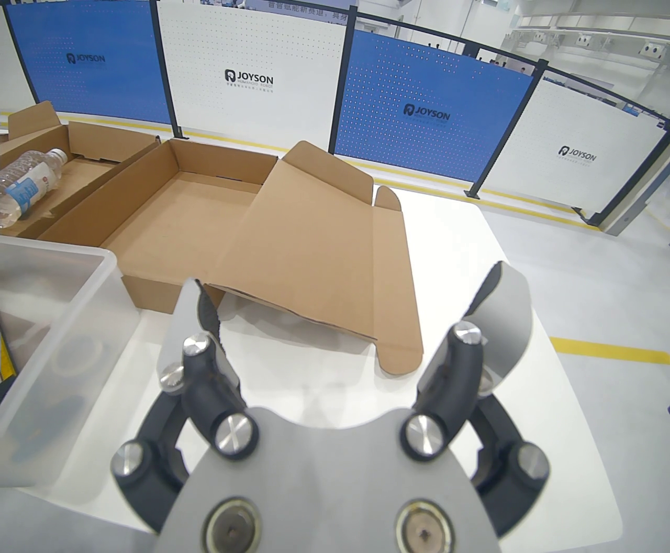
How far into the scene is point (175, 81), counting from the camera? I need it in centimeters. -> 205.4 centimeters
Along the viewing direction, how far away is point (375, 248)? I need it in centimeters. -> 42.9 centimeters
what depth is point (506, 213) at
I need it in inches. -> 87.3 inches
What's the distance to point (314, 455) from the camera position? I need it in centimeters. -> 5.5 centimeters
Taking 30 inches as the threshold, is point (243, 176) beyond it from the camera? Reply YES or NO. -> NO
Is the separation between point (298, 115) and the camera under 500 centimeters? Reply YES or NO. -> YES
